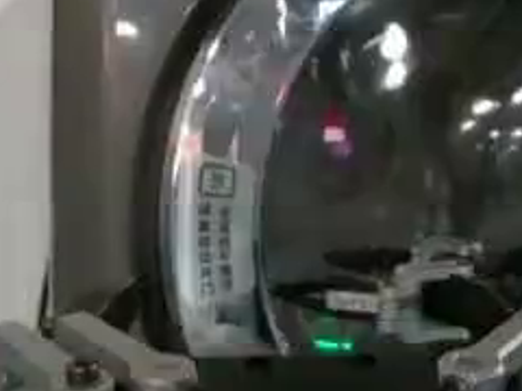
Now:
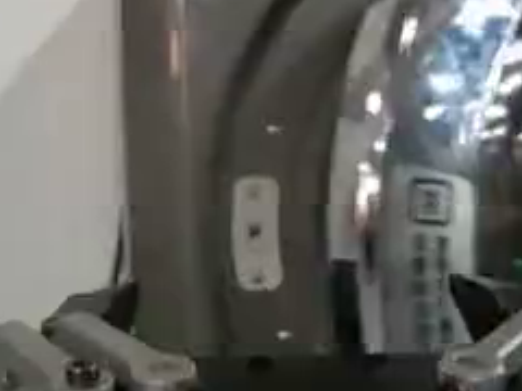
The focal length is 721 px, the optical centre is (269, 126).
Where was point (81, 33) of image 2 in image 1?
[22, 17]
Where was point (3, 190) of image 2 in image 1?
out of view
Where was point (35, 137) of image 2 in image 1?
out of view
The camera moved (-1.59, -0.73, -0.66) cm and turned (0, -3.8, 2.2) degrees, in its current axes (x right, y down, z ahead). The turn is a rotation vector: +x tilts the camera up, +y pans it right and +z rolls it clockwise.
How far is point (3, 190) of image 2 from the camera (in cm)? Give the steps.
Match in image 1: out of view, so can't triangulate
Depth by eye ≈ 114.1 cm
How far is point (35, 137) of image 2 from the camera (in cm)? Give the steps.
Match in image 1: out of view, so can't triangulate
Depth by eye ≈ 116.1 cm
